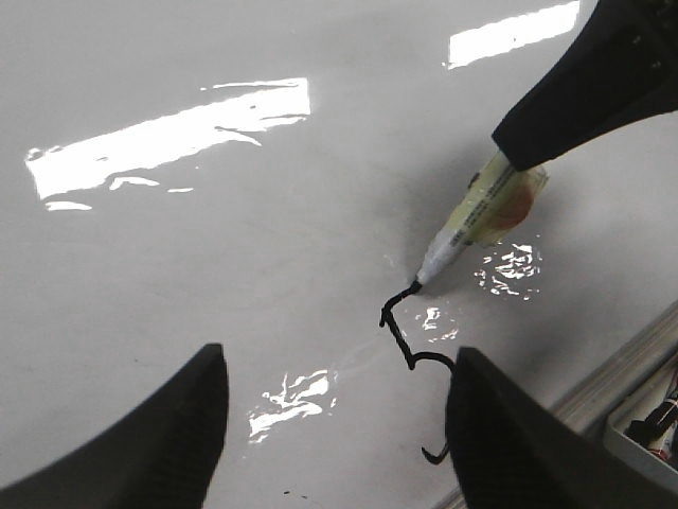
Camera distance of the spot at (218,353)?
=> Around 10.8 cm.
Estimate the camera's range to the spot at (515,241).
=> Somewhere near 30.3 cm.
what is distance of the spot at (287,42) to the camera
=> I'd say 28.4 cm.
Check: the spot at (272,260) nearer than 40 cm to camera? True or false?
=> True.
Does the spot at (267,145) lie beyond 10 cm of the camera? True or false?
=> True.
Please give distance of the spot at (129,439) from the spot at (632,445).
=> About 45.8 cm, straight-line.
